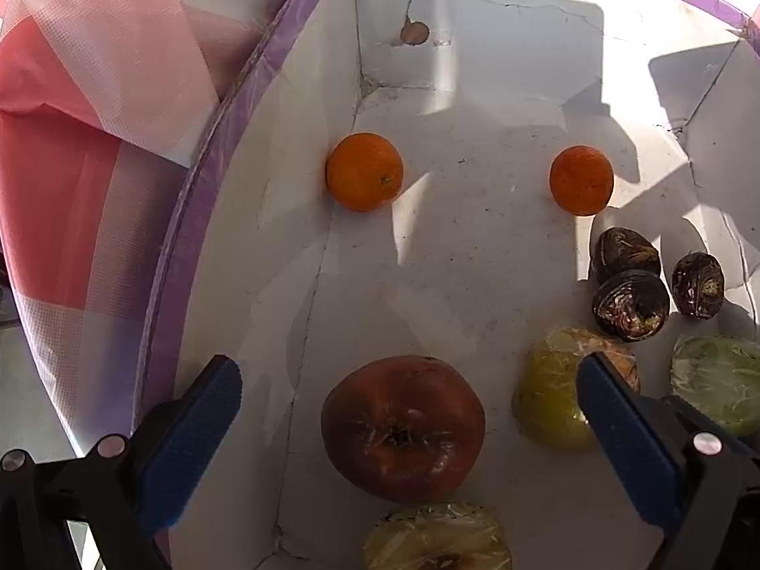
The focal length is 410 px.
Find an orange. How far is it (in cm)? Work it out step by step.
Pixel: (365, 171)
Opposite edges: (327, 188), (399, 155)
Size in pixels = √((399 − 327)² + (188 − 155)²) = 79 px
Physical size ≈ 4.1 cm
Distance = focal length × physical size ÷ size in pixels = 410 × 4.1 ÷ 79 = 21.3 cm
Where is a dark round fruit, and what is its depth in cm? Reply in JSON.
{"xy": [698, 273], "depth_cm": 18.5}
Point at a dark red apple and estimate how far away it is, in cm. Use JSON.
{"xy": [402, 424], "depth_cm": 13.6}
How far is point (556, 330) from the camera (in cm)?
18.8
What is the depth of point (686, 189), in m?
0.23
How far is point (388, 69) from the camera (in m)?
0.25
